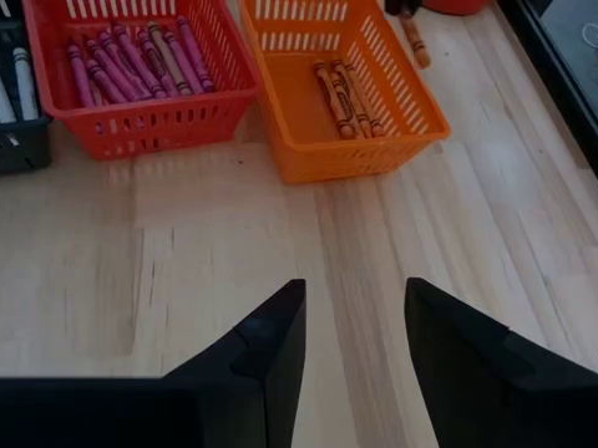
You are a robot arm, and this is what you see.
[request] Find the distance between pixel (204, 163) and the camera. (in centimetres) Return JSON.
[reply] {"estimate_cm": 26.7}
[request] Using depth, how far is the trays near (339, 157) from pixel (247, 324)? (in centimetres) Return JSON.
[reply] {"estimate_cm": 18.5}
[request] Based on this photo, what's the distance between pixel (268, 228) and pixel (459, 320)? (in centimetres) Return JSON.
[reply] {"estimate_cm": 18.5}
